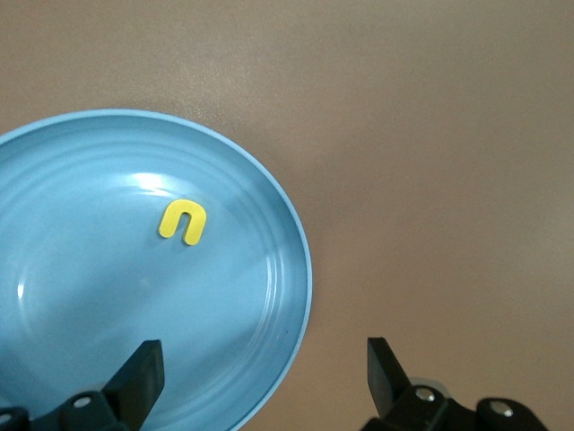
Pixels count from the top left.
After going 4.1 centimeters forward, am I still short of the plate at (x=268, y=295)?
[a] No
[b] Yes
b
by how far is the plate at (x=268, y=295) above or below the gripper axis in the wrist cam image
0.4 centimeters up
